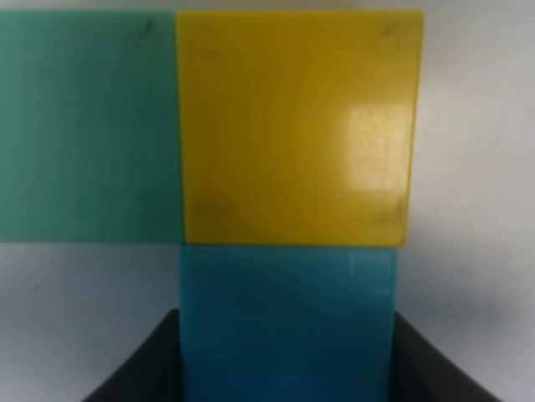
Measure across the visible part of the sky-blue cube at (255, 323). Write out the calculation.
Actual size ≈ 3.9 cm
Endpoints: (180, 323), (393, 323)
Size in the image = 393 - 180 = 213 px
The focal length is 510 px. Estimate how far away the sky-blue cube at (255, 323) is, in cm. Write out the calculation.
Distance from the camera = focal length * actual size / size in the image = 510 * 3.9 / 213 = 9.3 cm
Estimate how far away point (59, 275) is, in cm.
14.1
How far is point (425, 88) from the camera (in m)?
0.127
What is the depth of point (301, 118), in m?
0.084
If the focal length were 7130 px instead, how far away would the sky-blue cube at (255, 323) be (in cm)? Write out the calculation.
Distance from the camera = focal length * actual size / size in the image = 7130 * 3.9 / 213 = 130.5 cm
